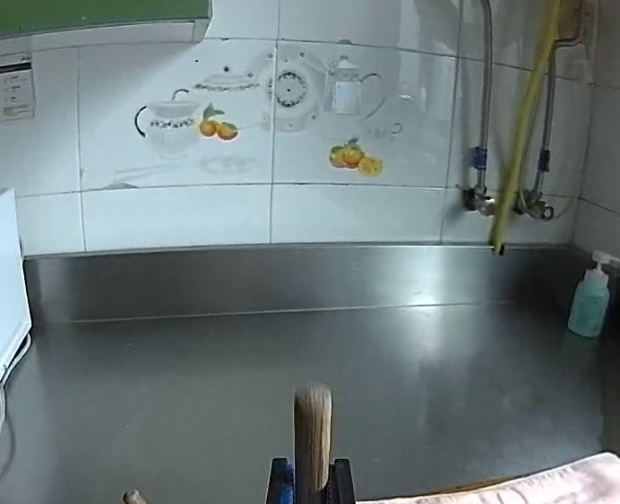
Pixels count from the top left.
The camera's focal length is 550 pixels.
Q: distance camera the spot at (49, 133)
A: About 84.9 centimeters from the camera.
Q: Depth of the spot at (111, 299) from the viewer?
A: About 93.6 centimeters from the camera.
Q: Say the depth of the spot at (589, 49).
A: Close to 98.8 centimeters.
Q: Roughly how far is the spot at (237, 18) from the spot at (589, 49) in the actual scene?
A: Straight line: 69.9 centimeters.
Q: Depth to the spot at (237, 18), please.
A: Depth: 86.6 centimeters.
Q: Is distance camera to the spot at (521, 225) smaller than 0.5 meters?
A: No.
